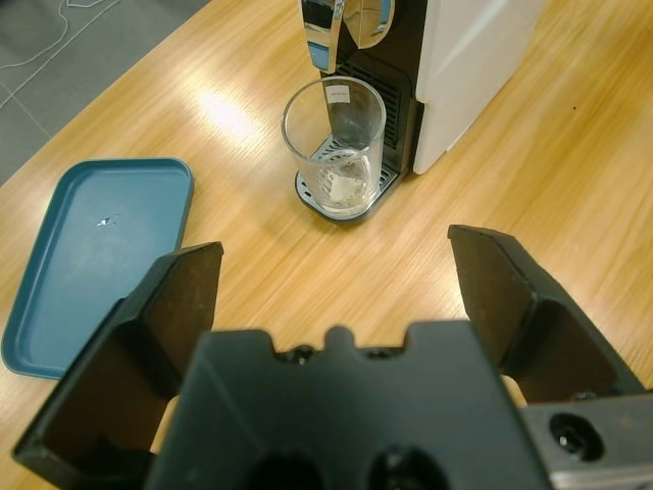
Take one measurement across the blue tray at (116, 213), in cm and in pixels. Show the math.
Physical size ~ 24.0 cm
Opposite edges: (55, 378), (139, 160)
Size in the image = sqrt((139 - 55)**2 + (378 - 160)**2) = 234 px
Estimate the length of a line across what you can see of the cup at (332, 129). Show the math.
Physical size ~ 10.6 cm
Opposite edges: (325, 213), (337, 77)
Size in the image = sqrt((337 - 325)**2 + (213 - 77)**2) = 137 px
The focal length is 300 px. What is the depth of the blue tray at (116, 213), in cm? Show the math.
Distance from the camera = focal length * physical size / size in the image = 300 * 24.0 / 234 = 30.8 cm
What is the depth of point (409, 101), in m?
0.204
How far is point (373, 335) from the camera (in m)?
0.264
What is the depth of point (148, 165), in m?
0.346
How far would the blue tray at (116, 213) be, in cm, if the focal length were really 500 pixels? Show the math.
Distance from the camera = focal length * physical size / size in the image = 500 * 24.0 / 234 = 51.3 cm
